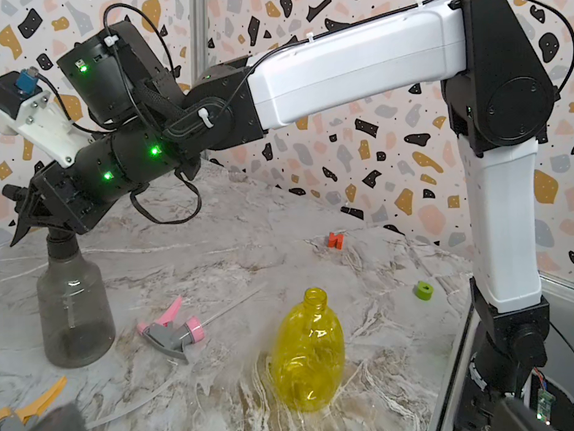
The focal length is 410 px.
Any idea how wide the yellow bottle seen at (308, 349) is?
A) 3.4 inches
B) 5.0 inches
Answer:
A)
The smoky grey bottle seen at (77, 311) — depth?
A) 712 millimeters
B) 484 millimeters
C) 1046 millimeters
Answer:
B)
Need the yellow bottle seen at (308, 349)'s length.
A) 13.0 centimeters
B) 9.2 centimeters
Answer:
A)
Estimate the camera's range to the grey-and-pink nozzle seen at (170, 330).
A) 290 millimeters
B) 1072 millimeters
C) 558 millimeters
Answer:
C)
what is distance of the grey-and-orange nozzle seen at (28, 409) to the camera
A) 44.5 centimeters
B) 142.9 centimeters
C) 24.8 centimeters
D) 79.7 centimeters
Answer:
A)
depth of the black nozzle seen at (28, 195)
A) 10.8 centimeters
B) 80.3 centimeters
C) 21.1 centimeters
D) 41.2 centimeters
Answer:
D)
